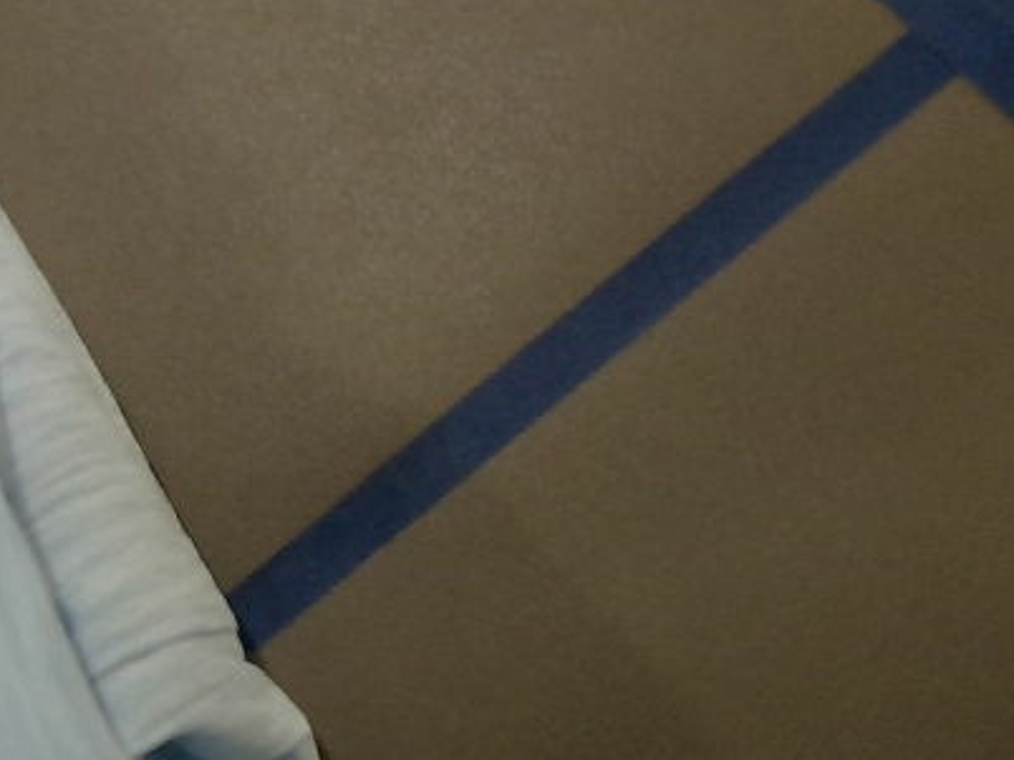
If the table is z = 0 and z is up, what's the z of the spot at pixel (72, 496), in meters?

0.018

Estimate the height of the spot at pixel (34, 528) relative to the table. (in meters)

0.020

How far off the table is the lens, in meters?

0.170

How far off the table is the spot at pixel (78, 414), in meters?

0.017

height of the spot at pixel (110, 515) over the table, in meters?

0.017

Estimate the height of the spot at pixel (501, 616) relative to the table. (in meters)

0.000

